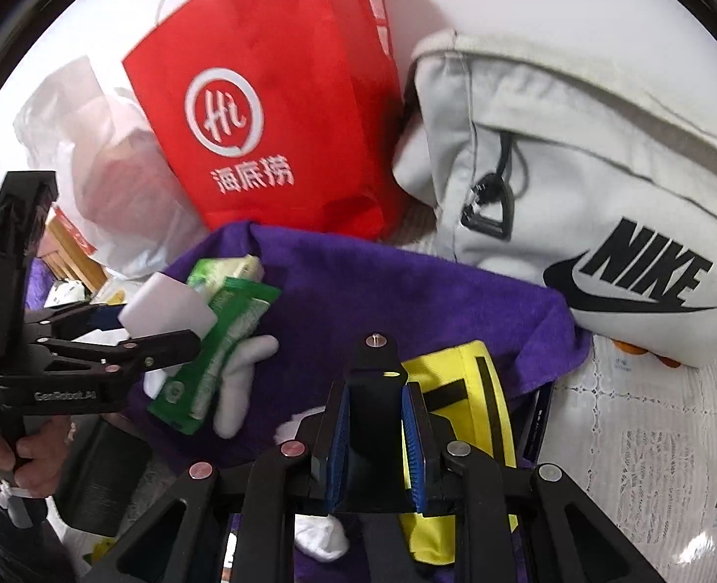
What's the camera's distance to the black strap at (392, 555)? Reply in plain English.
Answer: That's 3.8 in.
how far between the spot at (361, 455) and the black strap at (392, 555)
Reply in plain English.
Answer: About 2.2 in apart.
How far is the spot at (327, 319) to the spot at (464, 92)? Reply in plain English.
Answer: Close to 7.3 in.
